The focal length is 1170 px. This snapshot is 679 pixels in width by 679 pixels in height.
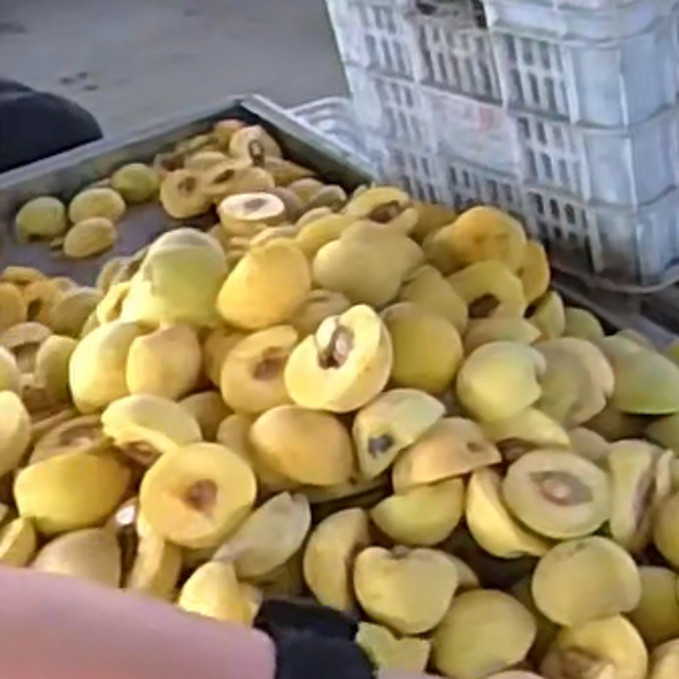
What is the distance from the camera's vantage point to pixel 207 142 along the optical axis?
144.3cm

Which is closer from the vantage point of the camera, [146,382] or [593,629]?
[593,629]

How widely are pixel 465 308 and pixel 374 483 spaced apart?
0.589ft

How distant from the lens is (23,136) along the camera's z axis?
156.4 cm

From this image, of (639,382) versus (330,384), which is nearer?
(330,384)

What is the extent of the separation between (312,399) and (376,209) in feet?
1.279

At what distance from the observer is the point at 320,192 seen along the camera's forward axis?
1238mm

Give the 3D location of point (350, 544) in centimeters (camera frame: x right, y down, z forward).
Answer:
(0.7, 11.5, 66.8)

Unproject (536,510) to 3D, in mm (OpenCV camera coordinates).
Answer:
(114, 98, 677)

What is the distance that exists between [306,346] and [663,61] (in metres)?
0.383

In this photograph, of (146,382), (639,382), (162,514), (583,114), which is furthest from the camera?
(583,114)

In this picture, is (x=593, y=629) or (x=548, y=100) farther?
(x=548, y=100)

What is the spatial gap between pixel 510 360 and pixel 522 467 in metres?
0.066

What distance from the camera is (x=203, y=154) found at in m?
1.410

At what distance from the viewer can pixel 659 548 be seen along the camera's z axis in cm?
70.5

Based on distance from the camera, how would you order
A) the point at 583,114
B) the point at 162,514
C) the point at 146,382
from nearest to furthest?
1. the point at 162,514
2. the point at 146,382
3. the point at 583,114

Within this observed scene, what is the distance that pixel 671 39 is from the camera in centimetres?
88.1

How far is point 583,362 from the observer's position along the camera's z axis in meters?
0.759

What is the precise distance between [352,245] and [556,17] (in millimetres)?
236

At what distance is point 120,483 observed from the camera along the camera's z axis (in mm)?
699

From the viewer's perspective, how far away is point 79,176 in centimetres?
141.7

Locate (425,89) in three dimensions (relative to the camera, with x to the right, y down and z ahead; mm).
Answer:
(76, -222, 1031)

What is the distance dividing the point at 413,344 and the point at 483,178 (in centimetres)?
34.1
